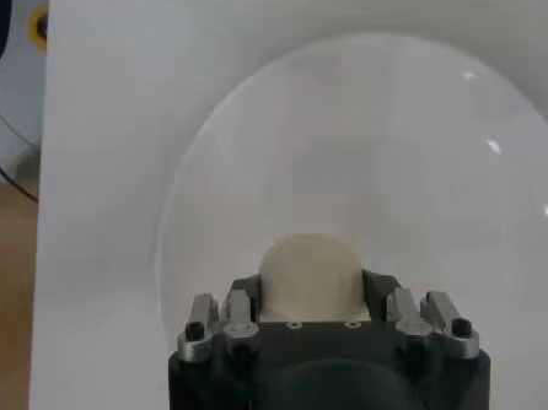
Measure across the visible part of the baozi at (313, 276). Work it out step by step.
True span ≈ 5.6 cm
Opposite edges: (261, 278), (362, 276)
Span in pixels = sqrt((362 - 261)^2 + (278 - 276)^2) = 101 px
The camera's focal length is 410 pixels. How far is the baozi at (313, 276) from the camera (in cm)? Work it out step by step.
Distance = focal length * true span / span in pixels = 410 * 5.6 / 101 = 22.7 cm
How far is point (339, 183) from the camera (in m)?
0.299
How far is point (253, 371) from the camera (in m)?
0.143
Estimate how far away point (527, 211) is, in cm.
31.6
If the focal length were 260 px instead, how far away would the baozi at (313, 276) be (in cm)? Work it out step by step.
Distance = focal length * true span / span in pixels = 260 * 5.6 / 101 = 14.4 cm
